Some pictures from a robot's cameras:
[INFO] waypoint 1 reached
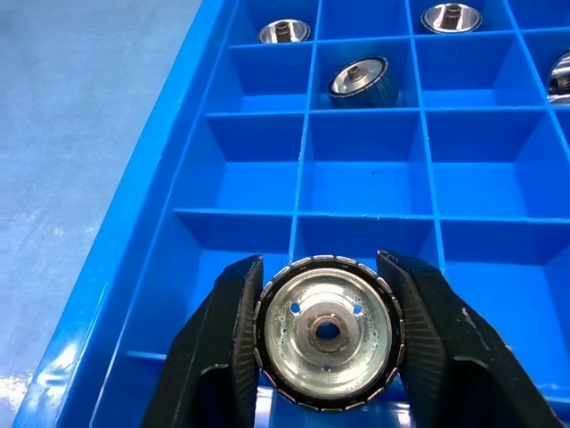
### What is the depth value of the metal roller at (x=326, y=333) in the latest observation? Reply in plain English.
The distance between the lens and the metal roller at (x=326, y=333) in the latest observation is 0.089 m.

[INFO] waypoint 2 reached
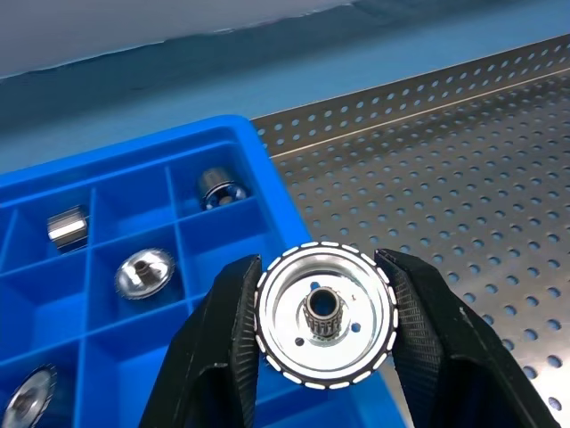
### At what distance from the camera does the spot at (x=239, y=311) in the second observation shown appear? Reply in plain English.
The distance from the camera to the spot at (x=239, y=311) in the second observation shown is 0.076 m.

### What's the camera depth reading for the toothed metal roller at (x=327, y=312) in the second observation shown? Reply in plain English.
The toothed metal roller at (x=327, y=312) in the second observation shown lies at roughly 0.084 m from the camera.

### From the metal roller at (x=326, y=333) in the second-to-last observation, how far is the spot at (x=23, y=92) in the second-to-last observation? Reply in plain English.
Between the metal roller at (x=326, y=333) in the second-to-last observation and the spot at (x=23, y=92) in the second-to-last observation, the distance is 0.326 m.

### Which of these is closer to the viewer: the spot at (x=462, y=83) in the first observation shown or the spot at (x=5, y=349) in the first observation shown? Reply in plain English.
Comparing how far the spot at (x=462, y=83) in the first observation shown and the spot at (x=5, y=349) in the first observation shown are from the camera, the nearer is the spot at (x=5, y=349) in the first observation shown.

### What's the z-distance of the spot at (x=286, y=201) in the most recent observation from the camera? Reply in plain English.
The distance from the camera to the spot at (x=286, y=201) in the most recent observation is 0.202 m.

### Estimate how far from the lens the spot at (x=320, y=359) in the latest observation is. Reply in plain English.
The spot at (x=320, y=359) in the latest observation appears at a camera distance of 0.081 m.

